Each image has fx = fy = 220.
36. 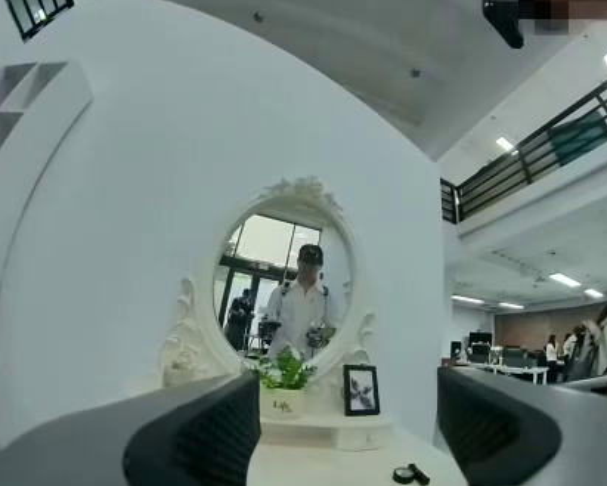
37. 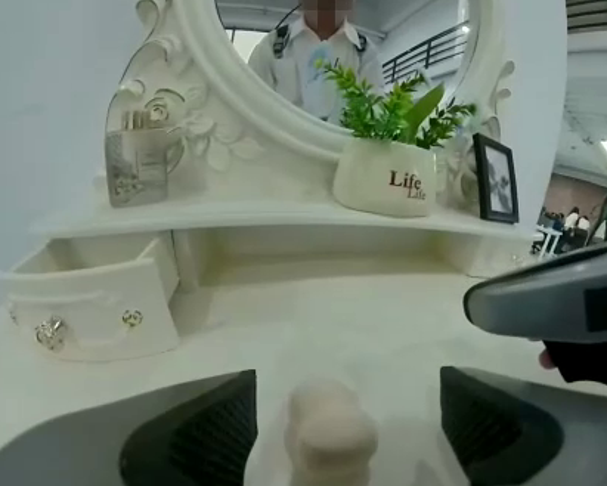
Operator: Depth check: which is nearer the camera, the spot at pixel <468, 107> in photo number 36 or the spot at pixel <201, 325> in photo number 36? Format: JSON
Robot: {"result": "spot at pixel <201, 325> in photo number 36"}
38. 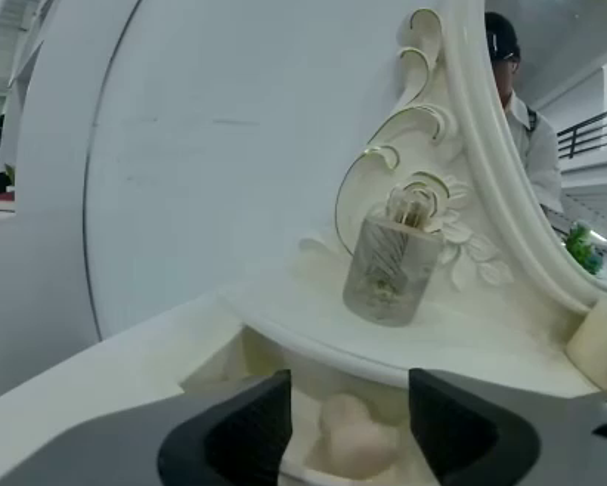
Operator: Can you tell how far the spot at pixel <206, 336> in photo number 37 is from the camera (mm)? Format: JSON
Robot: {"result_mm": 182}
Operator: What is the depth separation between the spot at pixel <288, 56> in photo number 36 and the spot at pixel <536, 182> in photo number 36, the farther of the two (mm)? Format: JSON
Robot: {"result_mm": 497}
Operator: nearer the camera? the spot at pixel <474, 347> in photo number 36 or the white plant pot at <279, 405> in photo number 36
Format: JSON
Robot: {"result": "white plant pot at <279, 405> in photo number 36"}
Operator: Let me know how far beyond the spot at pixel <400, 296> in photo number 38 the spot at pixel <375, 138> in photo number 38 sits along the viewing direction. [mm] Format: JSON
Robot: {"result_mm": 71}
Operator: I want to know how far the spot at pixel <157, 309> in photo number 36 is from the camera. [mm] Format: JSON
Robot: {"result_mm": 632}
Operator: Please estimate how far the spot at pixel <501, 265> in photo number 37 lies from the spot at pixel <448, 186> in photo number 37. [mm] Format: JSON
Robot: {"result_mm": 173}
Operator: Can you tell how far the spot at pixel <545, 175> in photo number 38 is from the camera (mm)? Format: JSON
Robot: {"result_mm": 171}
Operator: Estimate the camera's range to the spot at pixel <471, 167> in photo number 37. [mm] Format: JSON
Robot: {"result_mm": 318}
